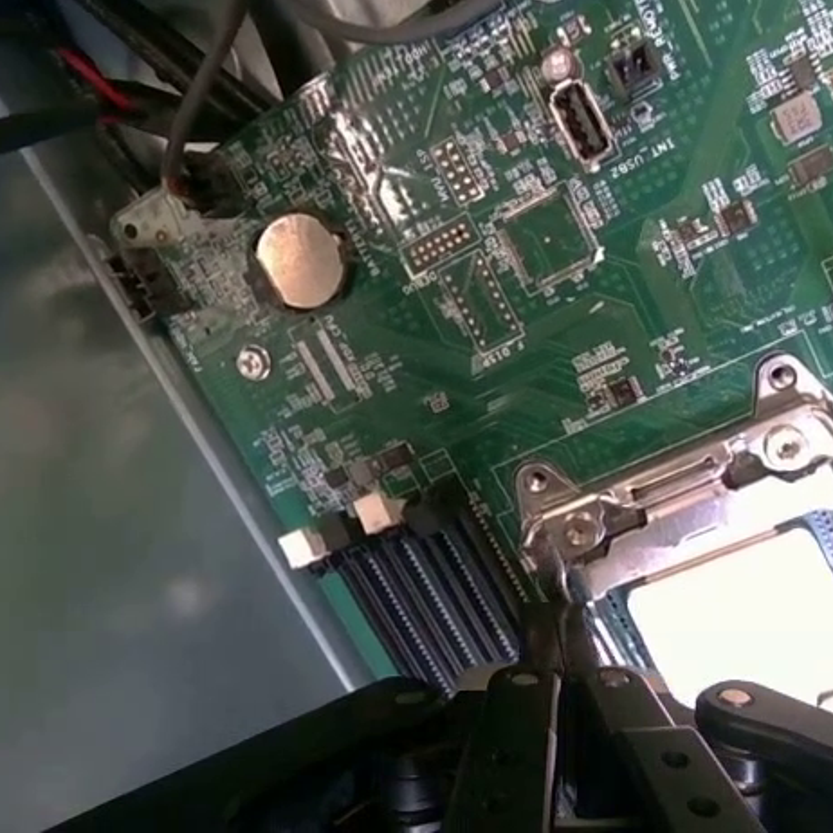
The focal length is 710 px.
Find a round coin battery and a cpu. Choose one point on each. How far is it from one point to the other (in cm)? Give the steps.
Round coin battery: pixel (302, 262), depth ≈ 15.1 cm
Cpu: pixel (770, 624), depth ≈ 15.1 cm
Offset across the image ≈ 12.6 cm
Depth offset = 15.1 − 15.1 = 0.0 cm
Distance = √(offset across the image² + depth offset²) = √(12.6² + 0.0²) = 12.6 cm
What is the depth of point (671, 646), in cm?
15.6
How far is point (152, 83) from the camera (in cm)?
16.4
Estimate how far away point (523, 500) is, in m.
0.160
